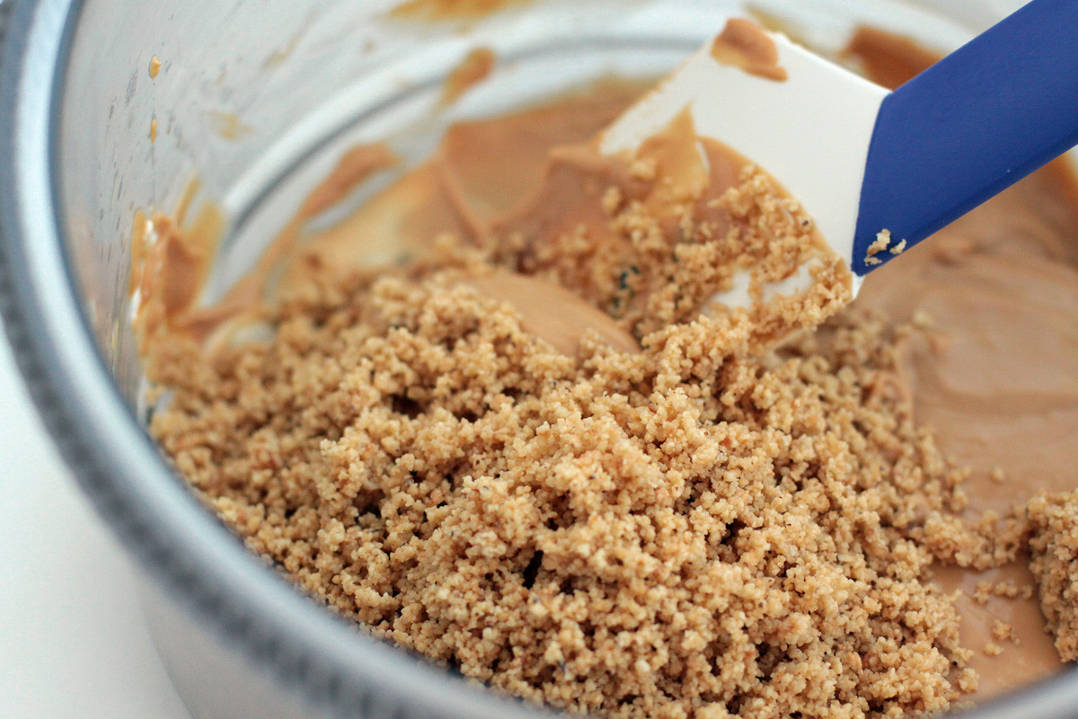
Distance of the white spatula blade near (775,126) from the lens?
Somewhere near 31.4 centimetres.
